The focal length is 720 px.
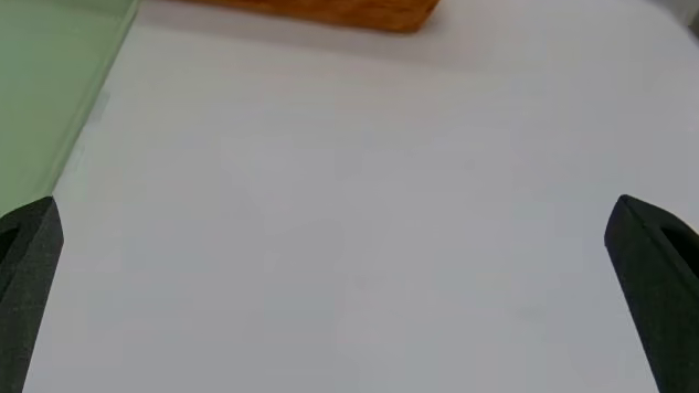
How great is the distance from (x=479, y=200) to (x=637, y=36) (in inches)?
11.47

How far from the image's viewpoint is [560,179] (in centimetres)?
37.5

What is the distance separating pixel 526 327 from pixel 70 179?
19.6 centimetres

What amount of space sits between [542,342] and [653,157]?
0.18 metres

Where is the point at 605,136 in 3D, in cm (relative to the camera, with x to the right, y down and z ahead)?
(14.2, -3.3, 42.3)

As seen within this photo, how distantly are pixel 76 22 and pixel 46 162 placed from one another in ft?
0.46

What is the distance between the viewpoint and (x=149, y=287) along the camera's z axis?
10.09 inches

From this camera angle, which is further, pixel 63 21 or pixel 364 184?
pixel 63 21

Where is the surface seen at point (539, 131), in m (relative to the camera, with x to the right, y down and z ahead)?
(0.103, -0.035, 0.413)

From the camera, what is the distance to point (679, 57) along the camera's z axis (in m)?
0.54

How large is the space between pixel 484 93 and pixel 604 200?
0.344 feet

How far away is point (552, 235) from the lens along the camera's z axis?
33.4 cm

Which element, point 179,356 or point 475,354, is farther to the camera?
point 475,354

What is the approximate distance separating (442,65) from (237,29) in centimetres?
12.8

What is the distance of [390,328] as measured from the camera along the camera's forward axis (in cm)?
26.5

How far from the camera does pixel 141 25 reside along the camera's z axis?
42.4 centimetres

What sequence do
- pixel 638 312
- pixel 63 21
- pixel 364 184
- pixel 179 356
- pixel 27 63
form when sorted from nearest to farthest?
pixel 638 312 → pixel 179 356 → pixel 364 184 → pixel 27 63 → pixel 63 21

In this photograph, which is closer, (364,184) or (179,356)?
(179,356)

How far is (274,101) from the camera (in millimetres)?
383

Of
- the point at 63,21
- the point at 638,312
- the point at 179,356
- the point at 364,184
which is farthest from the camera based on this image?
the point at 63,21

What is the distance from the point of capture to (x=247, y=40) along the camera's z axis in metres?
0.44

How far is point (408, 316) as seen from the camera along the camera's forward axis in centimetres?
27.3

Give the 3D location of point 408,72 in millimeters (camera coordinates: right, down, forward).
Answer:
(33, -73, 441)
